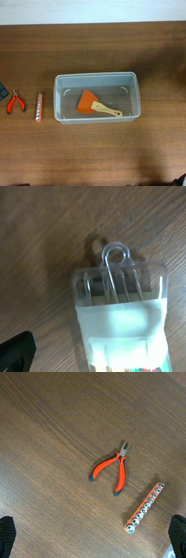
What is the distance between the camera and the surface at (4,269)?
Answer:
15.4 cm
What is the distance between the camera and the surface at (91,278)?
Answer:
14.4 cm
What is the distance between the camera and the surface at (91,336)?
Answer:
12.4 cm
